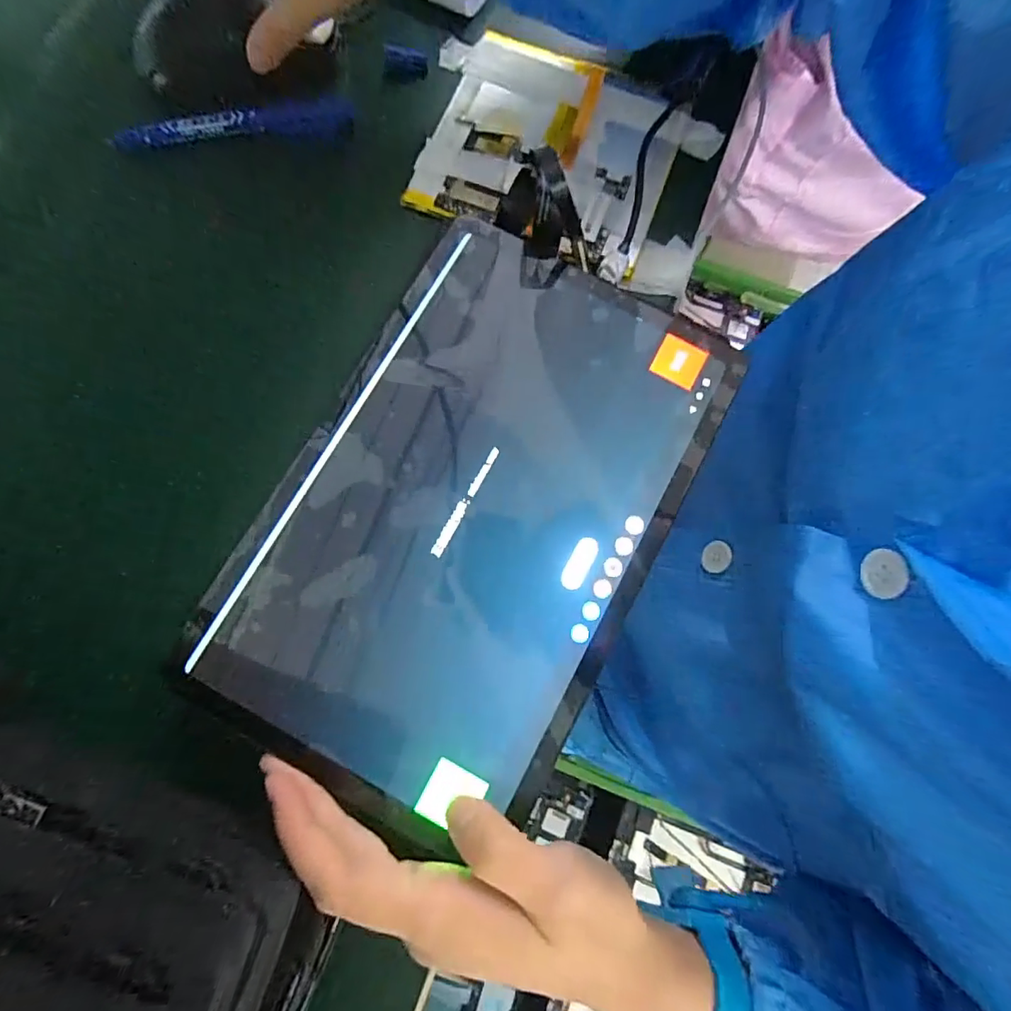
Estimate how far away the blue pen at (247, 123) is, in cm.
28.6
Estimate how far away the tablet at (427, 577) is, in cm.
22.1
